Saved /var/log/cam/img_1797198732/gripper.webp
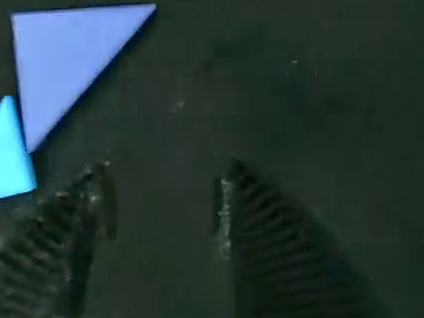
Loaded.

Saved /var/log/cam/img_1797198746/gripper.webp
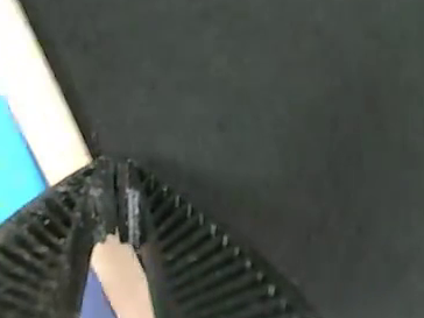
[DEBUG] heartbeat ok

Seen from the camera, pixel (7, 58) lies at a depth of twelve centimetres.
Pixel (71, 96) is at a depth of thirteen centimetres.
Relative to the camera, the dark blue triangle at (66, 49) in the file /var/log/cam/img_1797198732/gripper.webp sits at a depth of seventeen centimetres.
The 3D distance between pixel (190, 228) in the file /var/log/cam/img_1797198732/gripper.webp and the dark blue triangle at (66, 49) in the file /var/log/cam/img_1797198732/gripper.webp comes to eight centimetres.
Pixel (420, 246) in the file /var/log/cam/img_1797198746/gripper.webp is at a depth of seventeen centimetres.
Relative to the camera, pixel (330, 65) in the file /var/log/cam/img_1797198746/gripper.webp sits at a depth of fifteen centimetres.
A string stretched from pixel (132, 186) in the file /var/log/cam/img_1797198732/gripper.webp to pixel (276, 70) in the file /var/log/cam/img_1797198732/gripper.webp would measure seven centimetres.
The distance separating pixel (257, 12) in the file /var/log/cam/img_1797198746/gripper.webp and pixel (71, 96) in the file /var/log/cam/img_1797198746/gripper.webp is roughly five centimetres.
